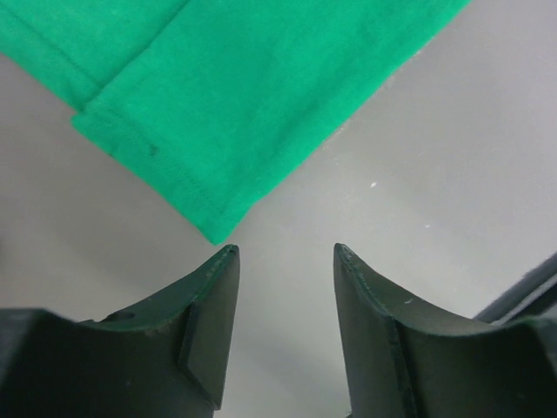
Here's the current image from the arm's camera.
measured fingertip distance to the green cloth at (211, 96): 0.103 m
